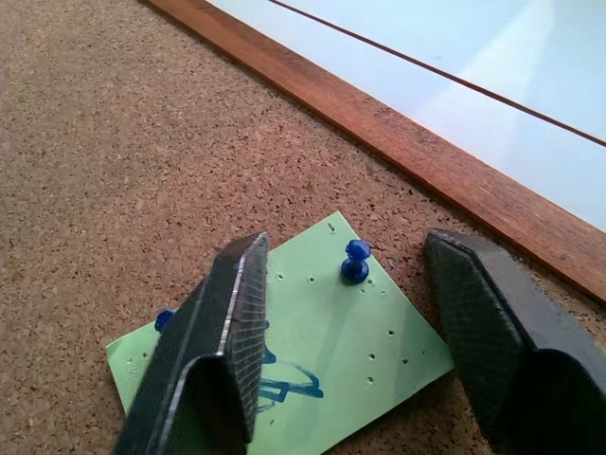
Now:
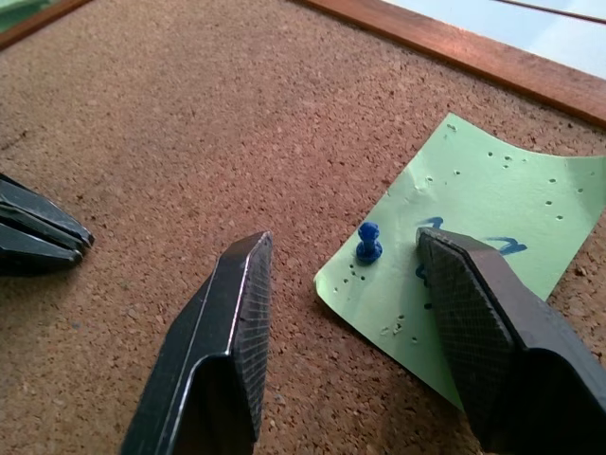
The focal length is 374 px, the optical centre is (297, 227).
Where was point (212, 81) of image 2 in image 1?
[70, 114]
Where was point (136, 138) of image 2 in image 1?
out of view
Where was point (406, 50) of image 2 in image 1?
[272, 92]
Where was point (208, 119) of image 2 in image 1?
[57, 162]
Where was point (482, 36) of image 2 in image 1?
[346, 82]
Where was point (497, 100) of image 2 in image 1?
[347, 158]
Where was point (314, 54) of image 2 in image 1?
[180, 90]
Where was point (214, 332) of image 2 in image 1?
on the gripper
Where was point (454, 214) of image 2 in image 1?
[276, 292]
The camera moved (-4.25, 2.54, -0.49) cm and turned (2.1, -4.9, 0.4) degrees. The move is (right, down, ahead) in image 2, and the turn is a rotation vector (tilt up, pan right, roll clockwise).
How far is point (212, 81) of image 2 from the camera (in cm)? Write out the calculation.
Match in image 1: (70, 114)
Lens distortion: small
Corrected for the turn = (70, 114) rotated by (-2.1, 4.9, -0.4) degrees = (113, 135)
Disparity in x = 113 - 212 = -99 px
Pixels from centre = 113 - 297 = -184 px
Depth = (focal length · move right - pixels from centre · move ahead) / disparity = (374 · (-4.25) - (-184) · (-0.49)) / (-99) = (-1589.5 - 90.16) / (-99) = -1679.66 / (-99) = 17.0 cm
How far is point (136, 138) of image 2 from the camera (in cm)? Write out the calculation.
Match in image 1: out of view, so can't triangulate
Depth by eye ≈ 15.5 cm
